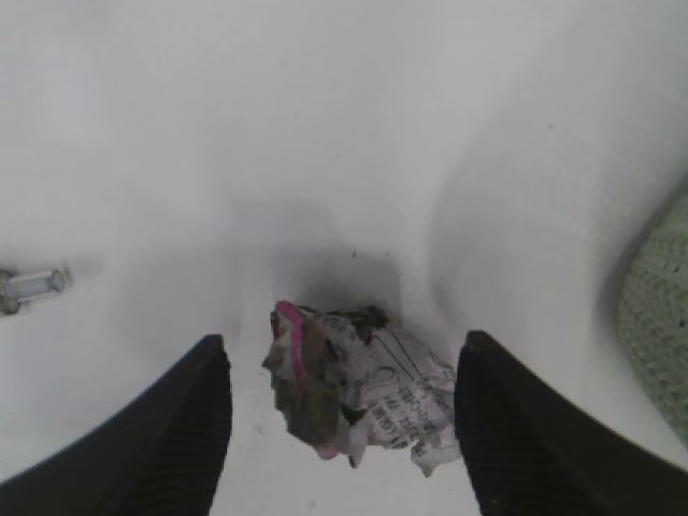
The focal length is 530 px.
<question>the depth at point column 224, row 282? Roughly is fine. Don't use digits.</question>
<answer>Fourteen centimetres</answer>
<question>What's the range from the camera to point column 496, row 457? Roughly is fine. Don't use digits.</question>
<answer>Ten centimetres</answer>
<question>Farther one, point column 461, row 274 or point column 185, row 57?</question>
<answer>Point column 461, row 274</answer>
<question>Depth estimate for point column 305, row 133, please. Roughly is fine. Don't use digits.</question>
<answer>Thirteen centimetres</answer>
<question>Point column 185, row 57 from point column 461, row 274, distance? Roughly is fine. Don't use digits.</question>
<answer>Nine centimetres</answer>
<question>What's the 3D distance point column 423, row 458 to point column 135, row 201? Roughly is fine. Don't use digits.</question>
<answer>Ten centimetres</answer>
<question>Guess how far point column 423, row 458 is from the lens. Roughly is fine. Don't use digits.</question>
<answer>Fourteen centimetres</answer>
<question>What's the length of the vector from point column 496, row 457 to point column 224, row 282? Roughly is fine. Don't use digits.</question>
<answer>Eight centimetres</answer>
